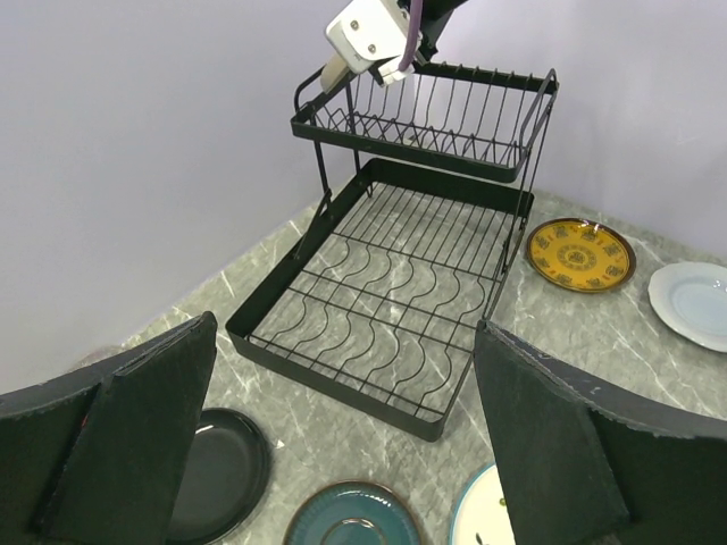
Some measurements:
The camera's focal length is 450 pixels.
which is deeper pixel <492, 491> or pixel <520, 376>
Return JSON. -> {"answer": "pixel <492, 491>"}
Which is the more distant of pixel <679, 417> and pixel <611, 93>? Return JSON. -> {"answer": "pixel <611, 93>"}
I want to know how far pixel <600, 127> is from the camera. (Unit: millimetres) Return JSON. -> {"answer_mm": 678}
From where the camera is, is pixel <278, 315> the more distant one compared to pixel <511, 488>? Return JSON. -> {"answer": true}
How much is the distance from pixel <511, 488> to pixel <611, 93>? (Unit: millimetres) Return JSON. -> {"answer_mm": 699}
